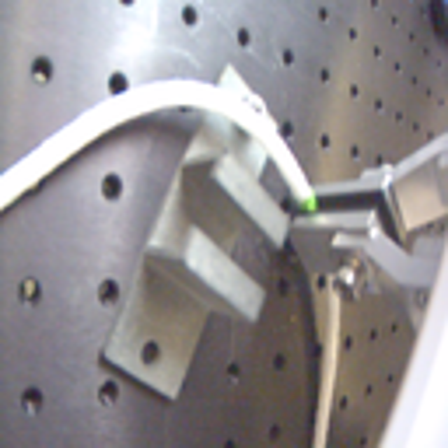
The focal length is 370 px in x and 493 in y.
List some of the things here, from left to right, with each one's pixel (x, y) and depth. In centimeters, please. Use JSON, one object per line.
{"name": "metal bracket", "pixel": [187, 271], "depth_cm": 9.9}
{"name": "metal bracket", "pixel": [323, 243], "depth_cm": 12.3}

